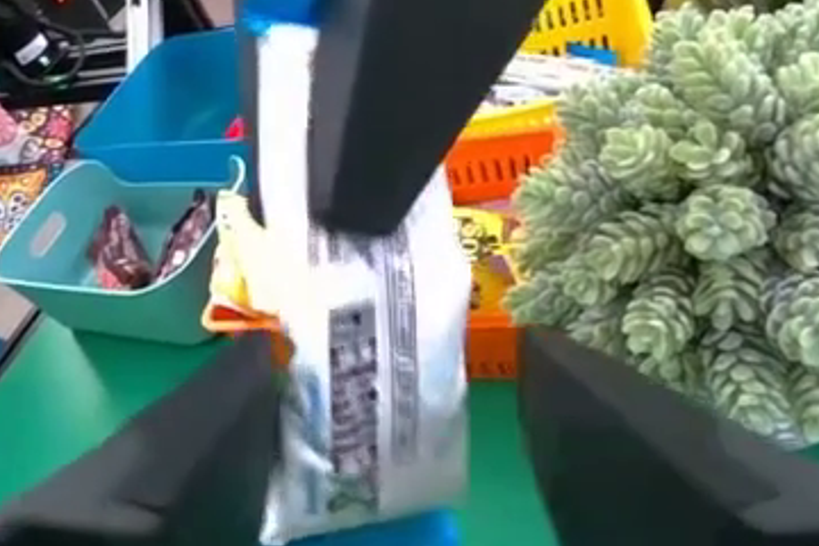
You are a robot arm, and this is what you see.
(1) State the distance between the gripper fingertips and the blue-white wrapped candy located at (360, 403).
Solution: 11 millimetres
